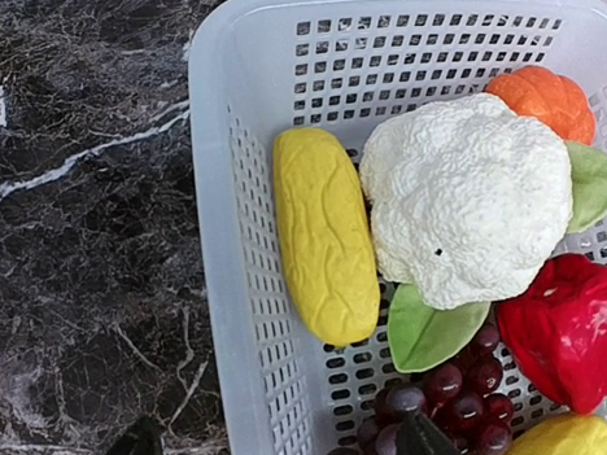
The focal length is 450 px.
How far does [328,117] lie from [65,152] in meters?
0.176

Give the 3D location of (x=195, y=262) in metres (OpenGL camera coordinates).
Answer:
(-0.064, -0.021, -0.259)

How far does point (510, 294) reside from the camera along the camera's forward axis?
0.209m

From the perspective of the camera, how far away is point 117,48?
0.286 m

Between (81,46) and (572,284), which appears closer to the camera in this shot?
(572,284)

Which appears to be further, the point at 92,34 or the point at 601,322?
the point at 92,34

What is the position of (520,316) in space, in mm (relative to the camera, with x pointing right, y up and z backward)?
(119, -50, -221)

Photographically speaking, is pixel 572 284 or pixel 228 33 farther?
pixel 572 284

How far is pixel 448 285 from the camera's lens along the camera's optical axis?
205mm

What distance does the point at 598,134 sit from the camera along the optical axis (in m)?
0.241

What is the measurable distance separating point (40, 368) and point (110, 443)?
2.51 inches

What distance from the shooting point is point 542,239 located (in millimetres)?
182

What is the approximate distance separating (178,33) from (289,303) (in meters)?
0.208

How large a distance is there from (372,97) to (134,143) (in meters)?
0.154

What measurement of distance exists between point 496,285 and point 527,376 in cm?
8.5

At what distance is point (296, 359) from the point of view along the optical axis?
22.4 cm

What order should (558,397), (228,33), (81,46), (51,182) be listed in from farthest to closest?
1. (81,46)
2. (51,182)
3. (558,397)
4. (228,33)

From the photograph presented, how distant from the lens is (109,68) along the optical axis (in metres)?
0.282

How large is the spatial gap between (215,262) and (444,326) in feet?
0.453

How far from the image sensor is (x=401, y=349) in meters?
0.219

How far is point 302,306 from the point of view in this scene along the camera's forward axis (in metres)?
0.214

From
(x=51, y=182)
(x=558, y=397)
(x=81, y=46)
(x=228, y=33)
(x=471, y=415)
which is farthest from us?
(x=81, y=46)

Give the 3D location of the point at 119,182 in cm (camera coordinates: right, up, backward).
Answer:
(-11.6, 2.8, -26.5)
